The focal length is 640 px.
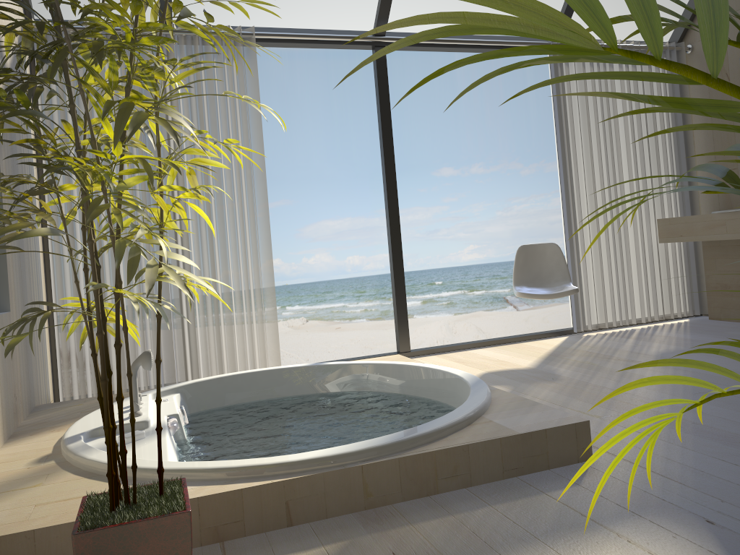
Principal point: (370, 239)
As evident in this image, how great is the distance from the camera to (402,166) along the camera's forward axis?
14.8 m

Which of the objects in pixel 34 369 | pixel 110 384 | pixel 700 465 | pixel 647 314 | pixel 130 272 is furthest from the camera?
pixel 647 314

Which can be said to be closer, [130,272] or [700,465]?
[130,272]

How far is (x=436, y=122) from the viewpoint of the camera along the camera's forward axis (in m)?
14.9

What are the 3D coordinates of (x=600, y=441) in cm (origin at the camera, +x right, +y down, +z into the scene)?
(79, 69, 218)

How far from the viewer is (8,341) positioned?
2511mm

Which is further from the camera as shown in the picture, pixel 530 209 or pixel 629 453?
pixel 530 209

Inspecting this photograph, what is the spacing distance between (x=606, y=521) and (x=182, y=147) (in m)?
2.91

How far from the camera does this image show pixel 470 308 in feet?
48.7

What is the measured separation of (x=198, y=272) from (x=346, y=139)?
1128 centimetres

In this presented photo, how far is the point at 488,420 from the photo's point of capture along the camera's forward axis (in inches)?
82.8

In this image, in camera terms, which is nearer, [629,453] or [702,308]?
[629,453]

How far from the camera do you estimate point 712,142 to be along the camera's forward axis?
4.76 m

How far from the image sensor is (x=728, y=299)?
4.58 m

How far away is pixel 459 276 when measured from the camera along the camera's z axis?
585 inches

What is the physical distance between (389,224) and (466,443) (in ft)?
7.88

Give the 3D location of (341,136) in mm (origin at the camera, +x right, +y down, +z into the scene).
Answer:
(-654, -2359, 14664)

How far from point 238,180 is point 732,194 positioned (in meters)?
3.51

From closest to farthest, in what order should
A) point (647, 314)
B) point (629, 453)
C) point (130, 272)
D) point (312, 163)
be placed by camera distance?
point (130, 272)
point (629, 453)
point (647, 314)
point (312, 163)

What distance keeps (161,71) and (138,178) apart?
8.4 inches

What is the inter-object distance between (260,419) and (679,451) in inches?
65.1

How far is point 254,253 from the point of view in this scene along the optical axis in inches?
149

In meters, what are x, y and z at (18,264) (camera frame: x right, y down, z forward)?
(-1.55, 0.11, 2.81)
